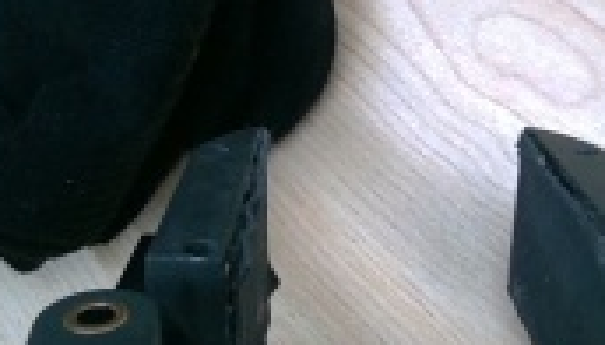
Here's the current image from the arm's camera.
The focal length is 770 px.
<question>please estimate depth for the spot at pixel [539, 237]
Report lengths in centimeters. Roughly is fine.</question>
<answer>Roughly 9cm</answer>
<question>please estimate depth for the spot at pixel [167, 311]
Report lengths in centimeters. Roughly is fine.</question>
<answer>Roughly 7cm</answer>
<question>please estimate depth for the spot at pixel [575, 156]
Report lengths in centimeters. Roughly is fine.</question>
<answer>Roughly 9cm</answer>
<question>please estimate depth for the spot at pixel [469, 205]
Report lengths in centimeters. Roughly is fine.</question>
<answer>Roughly 13cm</answer>
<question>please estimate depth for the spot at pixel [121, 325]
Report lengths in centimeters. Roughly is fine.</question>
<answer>Roughly 7cm</answer>
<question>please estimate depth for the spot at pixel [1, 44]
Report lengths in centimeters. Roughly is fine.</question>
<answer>Roughly 12cm</answer>
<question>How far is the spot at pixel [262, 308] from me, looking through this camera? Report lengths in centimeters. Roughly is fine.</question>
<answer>Roughly 9cm</answer>
